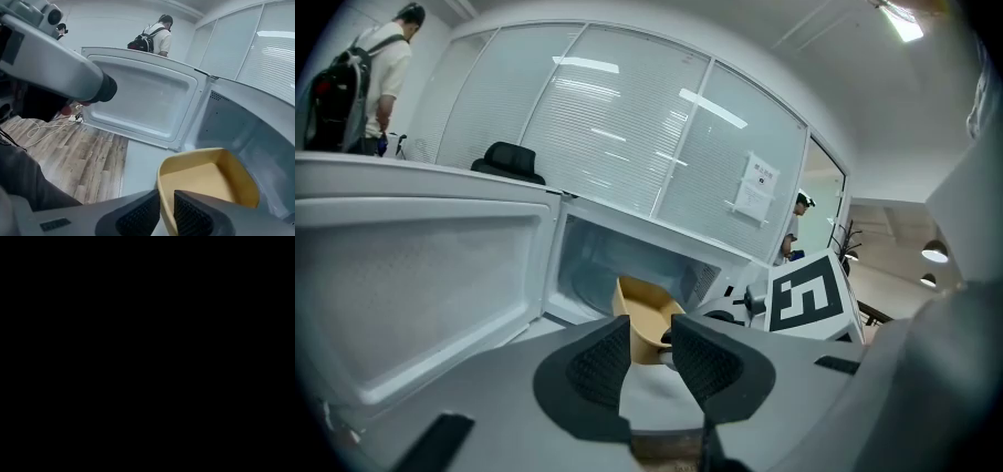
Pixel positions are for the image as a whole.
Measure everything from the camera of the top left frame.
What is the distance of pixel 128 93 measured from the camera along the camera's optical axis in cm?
28.2

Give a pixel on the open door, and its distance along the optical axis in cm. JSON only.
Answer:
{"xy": [148, 102], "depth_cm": 28.2}

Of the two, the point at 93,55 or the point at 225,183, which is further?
the point at 93,55

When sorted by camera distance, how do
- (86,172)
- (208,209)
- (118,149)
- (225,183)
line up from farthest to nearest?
(118,149) → (86,172) → (225,183) → (208,209)

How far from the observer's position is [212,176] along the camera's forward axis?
12.9 centimetres

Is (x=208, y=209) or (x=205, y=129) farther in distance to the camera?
(x=205, y=129)

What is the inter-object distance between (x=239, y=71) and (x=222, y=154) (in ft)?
4.239

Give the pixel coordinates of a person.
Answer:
(157, 36)

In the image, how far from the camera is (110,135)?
1451 millimetres

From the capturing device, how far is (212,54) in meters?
1.433

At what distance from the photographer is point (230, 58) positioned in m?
1.026

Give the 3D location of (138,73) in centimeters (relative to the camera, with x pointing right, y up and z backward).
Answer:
(-2.4, 10.9, -25.4)

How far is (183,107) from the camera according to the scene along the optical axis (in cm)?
25.5

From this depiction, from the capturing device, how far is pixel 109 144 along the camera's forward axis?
50.99 inches

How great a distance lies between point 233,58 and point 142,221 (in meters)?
1.652

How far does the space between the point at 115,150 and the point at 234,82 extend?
1285 millimetres

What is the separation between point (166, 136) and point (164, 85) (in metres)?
0.144

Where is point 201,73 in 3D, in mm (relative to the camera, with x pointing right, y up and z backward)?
(115, 106, -211)

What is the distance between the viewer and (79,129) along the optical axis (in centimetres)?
143.3
